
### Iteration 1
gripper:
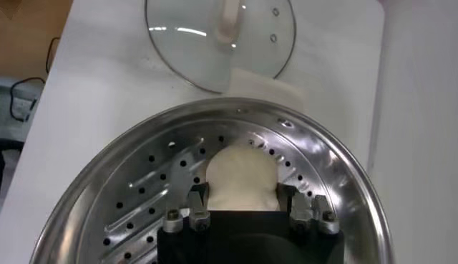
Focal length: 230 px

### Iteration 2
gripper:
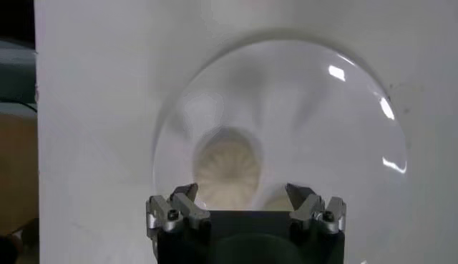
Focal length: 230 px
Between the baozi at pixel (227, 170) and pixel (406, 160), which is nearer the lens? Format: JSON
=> {"value": "baozi at pixel (227, 170)"}
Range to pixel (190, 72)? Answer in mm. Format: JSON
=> {"value_mm": 286}
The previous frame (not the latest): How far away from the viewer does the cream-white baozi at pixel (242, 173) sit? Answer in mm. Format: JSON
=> {"value_mm": 227}
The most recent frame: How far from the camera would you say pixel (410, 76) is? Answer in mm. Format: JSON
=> {"value_mm": 311}
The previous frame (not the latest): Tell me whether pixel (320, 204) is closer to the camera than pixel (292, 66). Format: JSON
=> {"value": true}
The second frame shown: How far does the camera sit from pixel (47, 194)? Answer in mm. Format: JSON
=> {"value_mm": 278}
